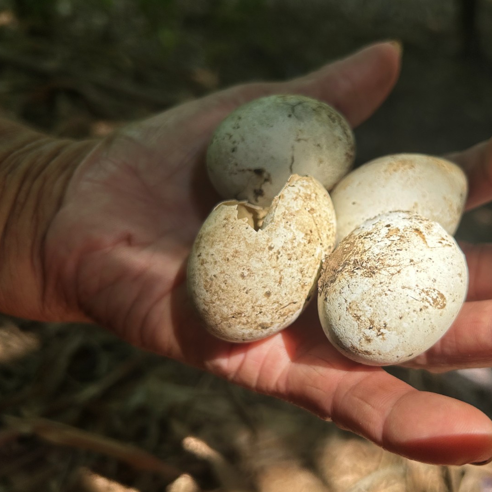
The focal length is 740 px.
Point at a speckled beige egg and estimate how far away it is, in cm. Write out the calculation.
Position in the image: (260, 261)
Edge pixels: (207, 328), (322, 188)
Apparent size = √((322 − 207)² + (328 − 188)²) = 181 px
Real size ≈ 5.2 cm
Distance = focal length × real size / apparent size = 740 × 5.2 / 181 = 21.3 cm
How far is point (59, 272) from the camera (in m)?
0.238
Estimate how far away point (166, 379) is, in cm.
28.0
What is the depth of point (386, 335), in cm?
20.4
